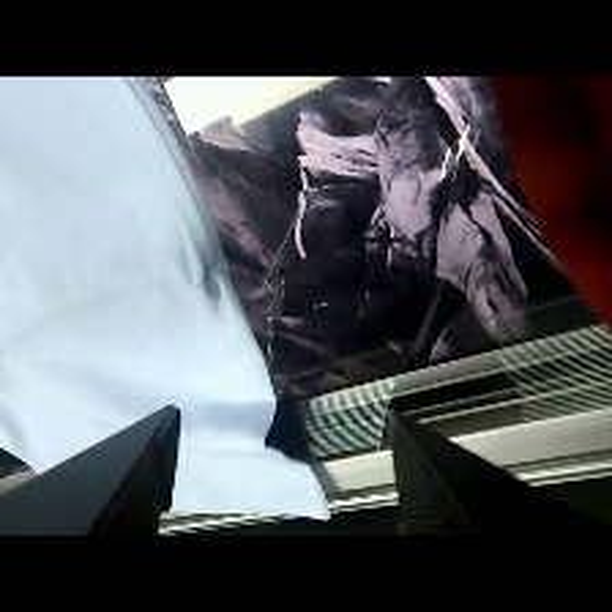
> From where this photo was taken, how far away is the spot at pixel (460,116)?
220mm
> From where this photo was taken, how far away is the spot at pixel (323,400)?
328mm
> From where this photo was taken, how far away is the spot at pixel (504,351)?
278mm
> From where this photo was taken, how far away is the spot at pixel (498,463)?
325mm
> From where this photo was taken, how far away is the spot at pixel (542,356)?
275mm
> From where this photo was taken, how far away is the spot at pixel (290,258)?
277mm
